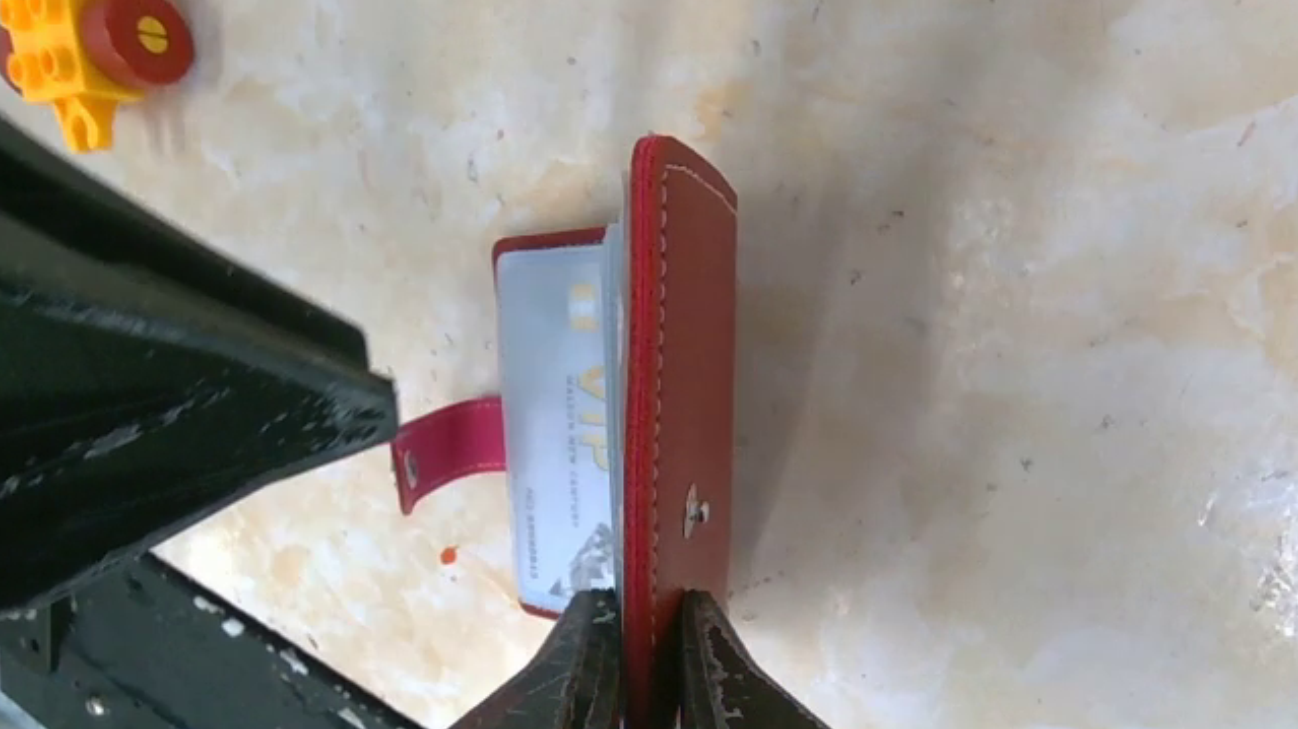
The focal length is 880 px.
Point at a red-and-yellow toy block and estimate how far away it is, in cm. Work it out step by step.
Position in the image: (88, 47)
Edge pixels: (1, 72), (185, 72)
Size in pixels = 185 - 1 = 184 px
Real size ≈ 5.4 cm
Distance = focal length · real size / size in pixels = 880 · 5.4 / 184 = 25.8 cm
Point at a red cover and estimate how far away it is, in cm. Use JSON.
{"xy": [675, 539], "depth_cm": 12.6}
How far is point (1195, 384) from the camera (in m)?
0.171
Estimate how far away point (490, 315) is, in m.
0.243
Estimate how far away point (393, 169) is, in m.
0.246
